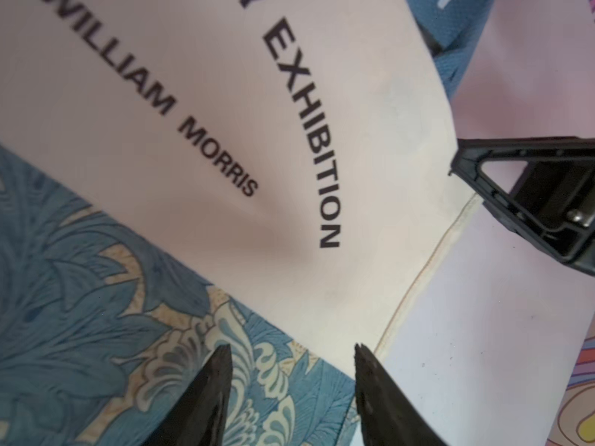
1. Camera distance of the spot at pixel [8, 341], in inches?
Roughly 3.2 inches
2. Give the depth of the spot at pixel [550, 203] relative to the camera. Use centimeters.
Roughly 15.9 centimeters
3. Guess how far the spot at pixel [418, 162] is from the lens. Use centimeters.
Roughly 14.0 centimeters
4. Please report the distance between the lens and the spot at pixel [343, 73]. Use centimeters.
Roughly 9.9 centimeters
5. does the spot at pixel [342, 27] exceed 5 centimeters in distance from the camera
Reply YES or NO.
YES
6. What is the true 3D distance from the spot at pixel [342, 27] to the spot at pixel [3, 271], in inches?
Roughly 5.5 inches
